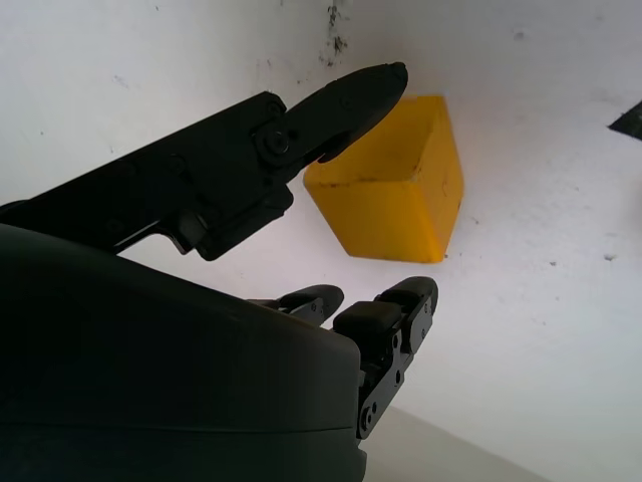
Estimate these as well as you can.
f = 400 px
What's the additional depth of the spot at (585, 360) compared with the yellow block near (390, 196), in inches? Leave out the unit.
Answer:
4.8
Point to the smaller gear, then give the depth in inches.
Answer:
not in frame
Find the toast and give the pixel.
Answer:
no toast visible
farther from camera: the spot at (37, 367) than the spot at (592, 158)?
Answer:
no
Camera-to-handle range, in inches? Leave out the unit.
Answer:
handle not found
